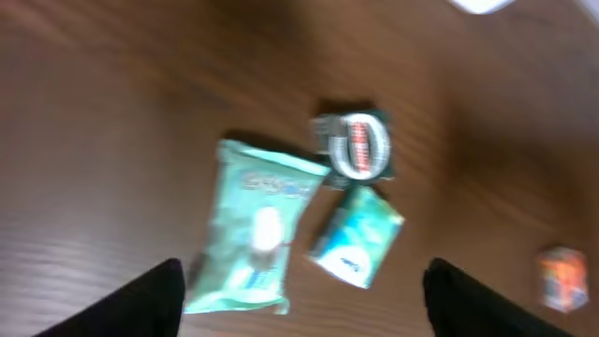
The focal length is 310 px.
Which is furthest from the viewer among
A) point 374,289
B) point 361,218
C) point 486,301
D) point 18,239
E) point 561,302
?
point 561,302

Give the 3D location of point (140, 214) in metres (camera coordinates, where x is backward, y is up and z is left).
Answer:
(-0.209, -0.032, 0.112)

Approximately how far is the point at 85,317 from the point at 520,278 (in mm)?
501

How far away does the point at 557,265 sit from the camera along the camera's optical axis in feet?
1.460

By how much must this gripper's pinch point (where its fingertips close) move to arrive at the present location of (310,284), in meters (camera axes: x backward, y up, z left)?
(-0.174, -0.068, -0.008)

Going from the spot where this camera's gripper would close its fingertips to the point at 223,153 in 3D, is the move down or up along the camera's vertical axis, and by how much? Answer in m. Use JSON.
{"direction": "up", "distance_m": 0.045}

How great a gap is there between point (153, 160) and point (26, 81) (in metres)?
0.083

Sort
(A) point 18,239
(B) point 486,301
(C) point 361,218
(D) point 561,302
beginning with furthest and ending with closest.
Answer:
1. (D) point 561,302
2. (C) point 361,218
3. (A) point 18,239
4. (B) point 486,301

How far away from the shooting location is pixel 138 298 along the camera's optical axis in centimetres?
7.3

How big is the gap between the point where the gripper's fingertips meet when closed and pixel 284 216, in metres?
0.129

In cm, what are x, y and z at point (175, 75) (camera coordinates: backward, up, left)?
(-21.5, 6.7, 9.0)

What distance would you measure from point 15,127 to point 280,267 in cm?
18.7

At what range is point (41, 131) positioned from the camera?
18.4 cm

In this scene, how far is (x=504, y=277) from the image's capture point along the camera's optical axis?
0.393m

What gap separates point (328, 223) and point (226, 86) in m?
0.143

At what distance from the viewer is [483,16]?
13.92 inches

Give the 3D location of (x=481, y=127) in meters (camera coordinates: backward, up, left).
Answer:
(-0.360, 0.049, -0.214)

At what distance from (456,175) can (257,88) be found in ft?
0.803

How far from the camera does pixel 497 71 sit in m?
0.369

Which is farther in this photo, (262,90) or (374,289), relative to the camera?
(374,289)

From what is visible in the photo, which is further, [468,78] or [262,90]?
[468,78]

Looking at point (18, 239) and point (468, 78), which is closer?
point (18, 239)

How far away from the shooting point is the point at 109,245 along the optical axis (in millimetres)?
202

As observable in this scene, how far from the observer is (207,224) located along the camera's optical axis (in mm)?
229

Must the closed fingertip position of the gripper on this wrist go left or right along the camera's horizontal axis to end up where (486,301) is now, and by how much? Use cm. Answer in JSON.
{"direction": "right", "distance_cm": 4.3}

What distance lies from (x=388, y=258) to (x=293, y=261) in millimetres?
106

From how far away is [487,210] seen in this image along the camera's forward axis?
0.371 metres
